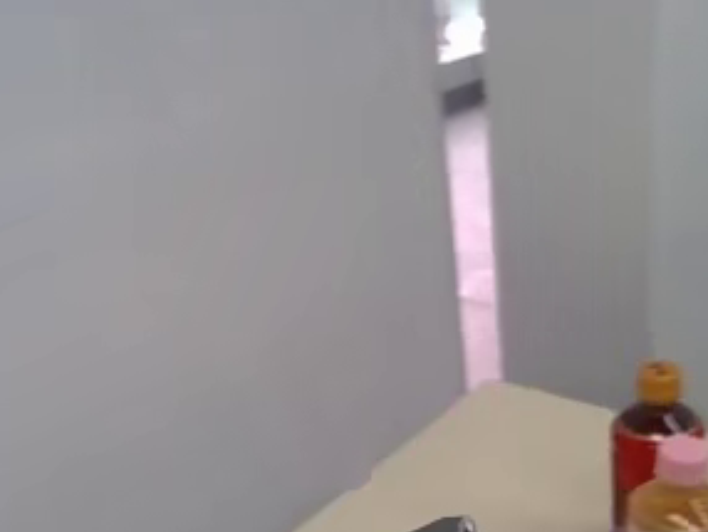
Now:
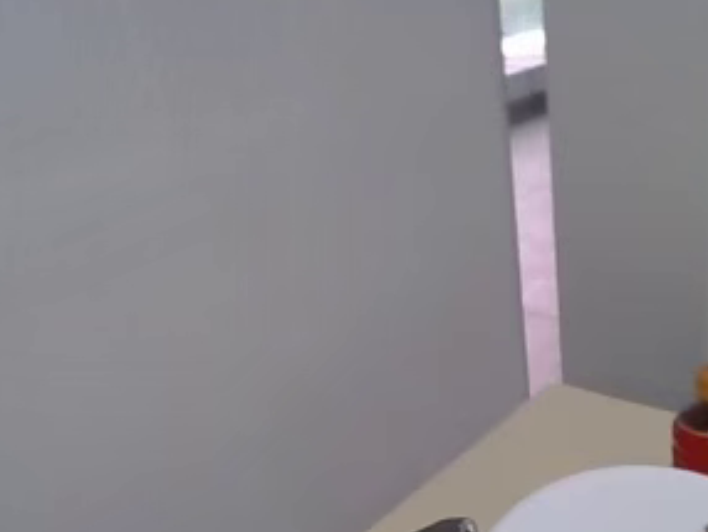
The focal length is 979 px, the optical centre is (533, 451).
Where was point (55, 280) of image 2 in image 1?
out of view
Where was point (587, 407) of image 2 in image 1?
[526, 405]
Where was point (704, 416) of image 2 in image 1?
[644, 419]
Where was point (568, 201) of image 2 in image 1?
[507, 192]
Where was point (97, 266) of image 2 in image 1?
out of view
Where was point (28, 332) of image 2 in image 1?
out of view
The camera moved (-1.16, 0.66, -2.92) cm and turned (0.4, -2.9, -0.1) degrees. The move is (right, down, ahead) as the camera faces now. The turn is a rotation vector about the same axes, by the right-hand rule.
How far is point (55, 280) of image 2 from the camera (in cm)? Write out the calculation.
In image 1: out of view, so can't triangulate
Depth by eye ≈ 62.8 cm
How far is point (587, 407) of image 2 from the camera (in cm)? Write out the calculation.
In image 1: (526, 405)
Lens distortion: small
Corrected for the turn = (526, 405) rotated by (-0.4, 2.9, 0.1) degrees = (576, 412)
Disparity in x = 576 - 587 = -11 px
Pixels from centre = 576 - 533 = 43 px
Depth = (focal length * move right - pixels from centre * move ahead) / disparity = (979 * (-1.16) - 43 * (-2.92)) / (-11) = (-1135.64 - (-125.56)) / (-11) = -1010.08 / (-11) = 91.8 cm
